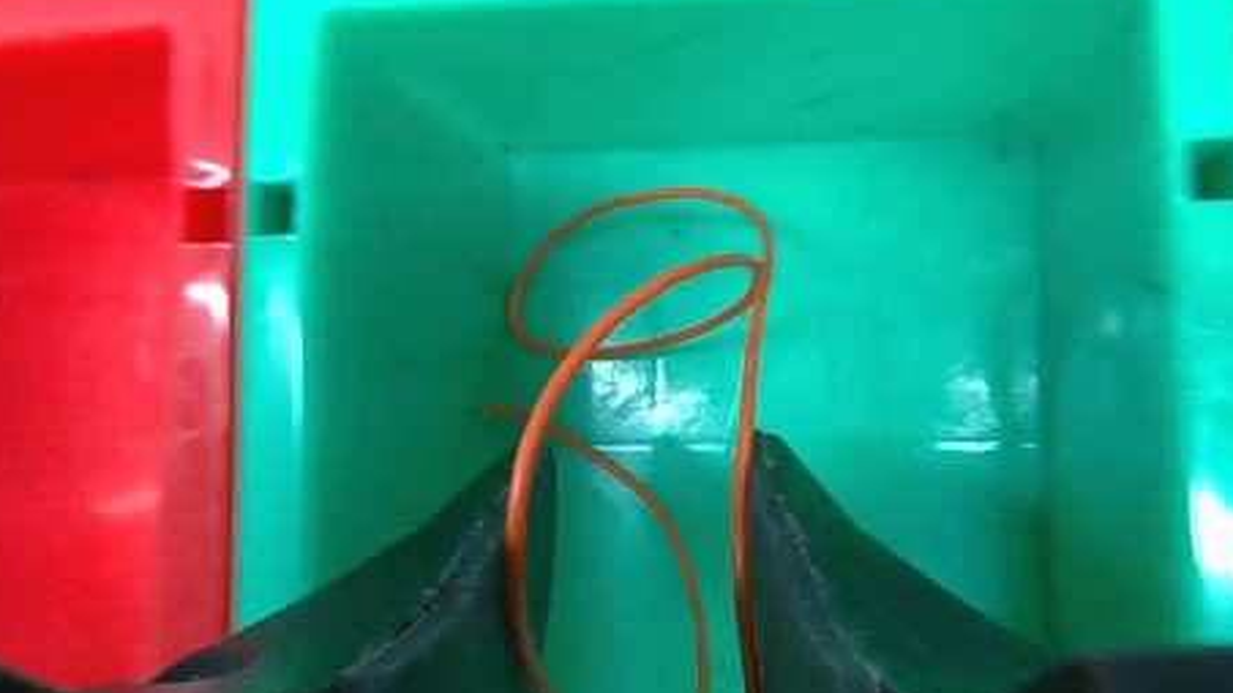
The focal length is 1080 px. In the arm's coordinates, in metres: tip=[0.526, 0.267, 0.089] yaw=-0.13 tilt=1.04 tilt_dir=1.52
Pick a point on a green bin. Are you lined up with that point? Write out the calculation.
Green bin: at (980, 99)
Where the gripper would land if lowered straight down: (699, 471)
Gap right in the picture ≈ 0.050 m
Gap up in the picture ≈ 0.058 m
Picture right, in the arm's axes = (cos(yaw), sin(yaw)) = (cos(-0.13), sin(-0.13)) = (0.992, -0.130)
Picture up, in the arm's axes = (-sin(yaw), cos(yaw)) = (0.130, 0.992)
Move = gap right * picture right + gap up * picture up = 0.050 * (0.992, -0.130) + 0.058 * (0.130, 0.992) = (0.057, 0.051) m
Target = tip + move = (0.526, 0.267) + (0.057, 0.051) = (0.583, 0.318) m
Distance to move = sqrt(0.057^2 + 0.051^2) = 0.076 m
Lined up (within 0.02 m)? 0.076 >= 0.02, so no
